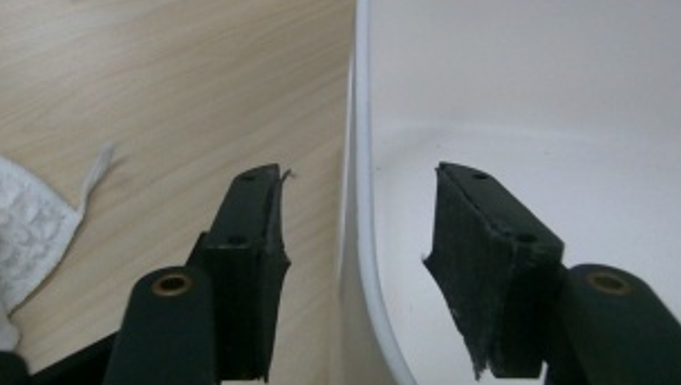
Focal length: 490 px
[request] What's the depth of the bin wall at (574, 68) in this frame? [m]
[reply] 0.247 m
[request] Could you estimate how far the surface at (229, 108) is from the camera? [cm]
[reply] 26.2 cm
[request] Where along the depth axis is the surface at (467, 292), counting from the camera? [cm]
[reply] 8.8 cm
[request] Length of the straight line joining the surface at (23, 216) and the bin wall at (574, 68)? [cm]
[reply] 27.3 cm
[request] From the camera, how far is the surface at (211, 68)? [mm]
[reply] 274 mm
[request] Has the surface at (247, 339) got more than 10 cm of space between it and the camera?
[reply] No
